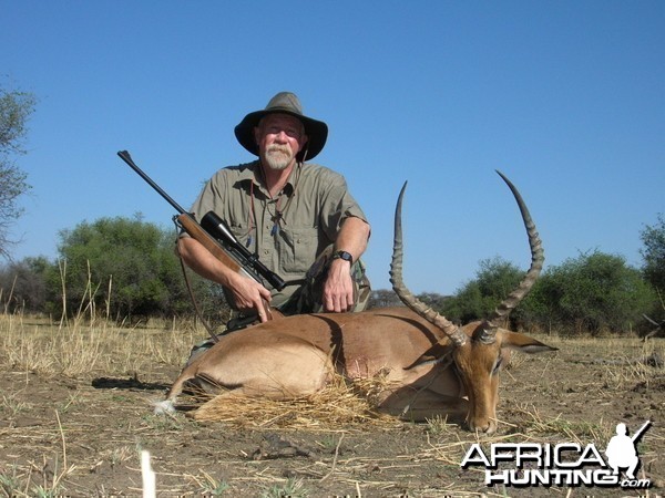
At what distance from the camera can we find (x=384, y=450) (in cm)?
374

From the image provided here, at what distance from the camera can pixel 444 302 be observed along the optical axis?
3331 cm

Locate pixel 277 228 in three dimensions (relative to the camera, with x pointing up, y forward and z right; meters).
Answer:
(0.18, 6.59, -0.48)

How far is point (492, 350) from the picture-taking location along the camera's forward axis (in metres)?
4.71

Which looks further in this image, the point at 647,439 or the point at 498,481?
the point at 647,439

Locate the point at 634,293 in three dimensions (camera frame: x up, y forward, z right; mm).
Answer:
(-1616, 26969, 10873)

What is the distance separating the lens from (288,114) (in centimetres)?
680

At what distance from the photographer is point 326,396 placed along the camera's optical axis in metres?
4.85

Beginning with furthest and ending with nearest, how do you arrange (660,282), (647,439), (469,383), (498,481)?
(660,282) > (469,383) > (647,439) > (498,481)

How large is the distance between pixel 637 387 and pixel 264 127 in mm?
3853

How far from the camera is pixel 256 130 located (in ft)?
23.2

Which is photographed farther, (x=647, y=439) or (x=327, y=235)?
(x=327, y=235)

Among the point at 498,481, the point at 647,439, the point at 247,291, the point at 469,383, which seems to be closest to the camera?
the point at 498,481

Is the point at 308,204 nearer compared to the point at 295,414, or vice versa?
the point at 295,414

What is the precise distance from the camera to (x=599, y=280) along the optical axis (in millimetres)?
28031

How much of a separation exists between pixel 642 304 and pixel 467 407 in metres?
24.1

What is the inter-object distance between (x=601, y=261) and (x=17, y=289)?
2460 centimetres

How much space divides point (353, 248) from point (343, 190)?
2.91 ft

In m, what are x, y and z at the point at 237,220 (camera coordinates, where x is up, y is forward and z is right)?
(0.25, 6.71, -0.85)

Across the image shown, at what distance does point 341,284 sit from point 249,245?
130 cm

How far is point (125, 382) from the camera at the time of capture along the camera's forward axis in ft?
21.5

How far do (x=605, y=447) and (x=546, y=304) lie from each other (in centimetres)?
2558

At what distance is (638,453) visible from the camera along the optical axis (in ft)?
11.7
